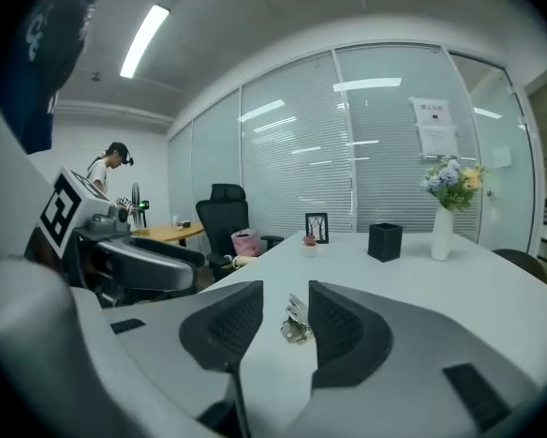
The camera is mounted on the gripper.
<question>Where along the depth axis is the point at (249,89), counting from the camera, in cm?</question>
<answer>124.4 cm</answer>
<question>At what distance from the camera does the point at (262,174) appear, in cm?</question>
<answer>131.7 cm</answer>
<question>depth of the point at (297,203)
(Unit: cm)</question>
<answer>118.0 cm</answer>
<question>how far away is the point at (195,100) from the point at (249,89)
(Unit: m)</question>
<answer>1.263 m</answer>
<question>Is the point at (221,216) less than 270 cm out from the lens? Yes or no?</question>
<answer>Yes</answer>
